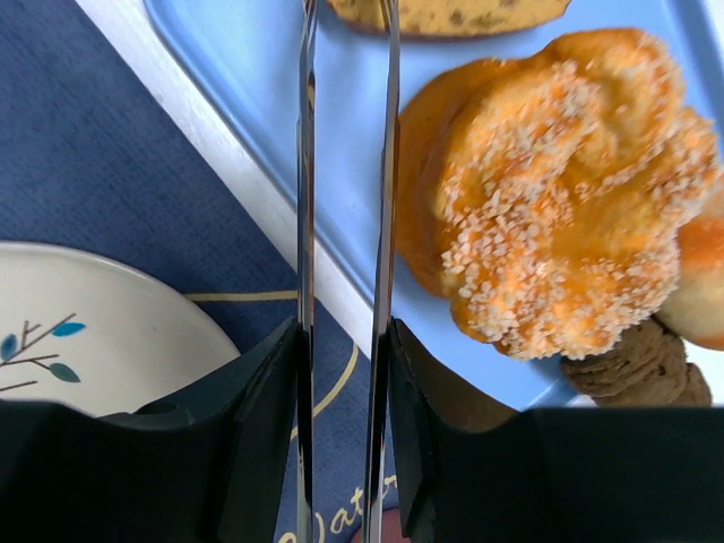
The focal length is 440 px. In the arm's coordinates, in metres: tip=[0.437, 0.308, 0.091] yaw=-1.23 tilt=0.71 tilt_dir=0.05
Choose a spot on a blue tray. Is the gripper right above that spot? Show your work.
Blue tray: pixel (238, 45)
Where the gripper would land: (315, 285)
Error right in the image ≈ -0.031 m
Error up in the image ≈ 0.103 m
Image right, in the arm's axes = (cos(yaw), sin(yaw)) = (cos(-1.23), sin(-1.23)) = (0.334, -0.942)
Image up, in the arm's axes = (-sin(yaw), cos(yaw)) = (0.942, 0.334)
Move = error right · image right + error up · image up = -0.031 · (0.334, -0.942) + 0.103 · (0.942, 0.334) = (0.087, 0.064) m
New position = tip + move = (0.437, 0.308) + (0.087, 0.064) = (0.524, 0.372) m
Distance to move = √(0.087² + 0.064²) = 0.108 m
Lined up (within 0.02 m)? 0.108 ≥ 0.02, so no
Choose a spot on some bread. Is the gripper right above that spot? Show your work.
Bread: pixel (551, 178)
Where the gripper would land: (315, 285)
Error right in the image ≈ 0.069 m
Error up in the image ≈ 0.050 m
Image right, in the arm's axes = (cos(yaw), sin(yaw)) = (cos(-1.23), sin(-1.23)) = (0.334, -0.942)
Image up, in the arm's axes = (-sin(yaw), cos(yaw)) = (0.942, 0.334)
Move = error right · image right + error up · image up = 0.069 · (0.334, -0.942) + 0.050 · (0.942, 0.334) = (0.070, -0.048) m
New position = tip + move = (0.437, 0.308) + (0.070, -0.048) = (0.507, 0.260) m
Distance to move = √(0.070² + (-0.048)²) = 0.085 m
Lined up (within 0.02 m)? 0.085 ≥ 0.02, so no
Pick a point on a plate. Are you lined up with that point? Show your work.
Plate: pixel (102, 339)
Where the gripper would land: (315, 285)
Error right in the image ≈ -0.095 m
Error up in the image ≈ -0.022 m
Image right, in the arm's axes = (cos(yaw), sin(yaw)) = (cos(-1.23), sin(-1.23)) = (0.334, -0.942)
Image up, in the arm's axes = (-sin(yaw), cos(yaw)) = (0.942, 0.334)
Move = error right · image right + error up · image up = -0.095 · (0.334, -0.942) + (-0.022) · (0.942, 0.334) = (-0.052, 0.082) m
New position = tip + move = (0.437, 0.308) + (-0.052, 0.082) = (0.385, 0.390) m
Distance to move = √((-0.052)² + 0.082²) = 0.097 m
Lined up (within 0.02 m)? 0.097 ≥ 0.02, so no
